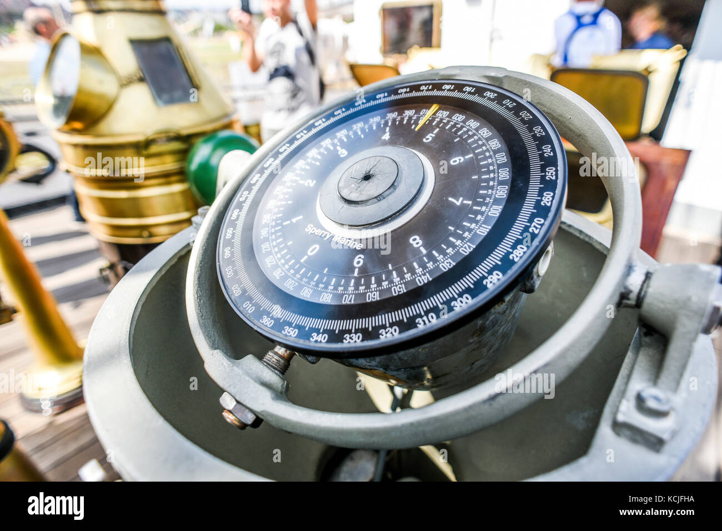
the central compass hub at (372,186) major axis length:
8 centimeters
the compass dial at (391,218) real-world length:
24 centimeters
viewer distance to the compass dial at (391,218):
31 centimeters
dist the compass dial at (391,218) to the central compass hub at (372,186):
3 centimeters
